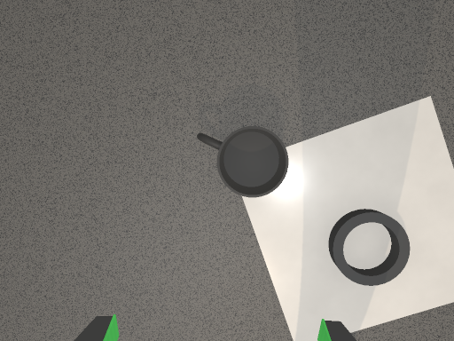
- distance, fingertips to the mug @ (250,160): 34.9 cm
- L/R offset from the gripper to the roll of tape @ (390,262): 23.5 cm to the right
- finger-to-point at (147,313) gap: 42.6 cm
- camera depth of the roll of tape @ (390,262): 43.9 cm
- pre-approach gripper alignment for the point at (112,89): 16.8 cm to the left and 1.7 cm up
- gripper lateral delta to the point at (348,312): 18.4 cm to the right
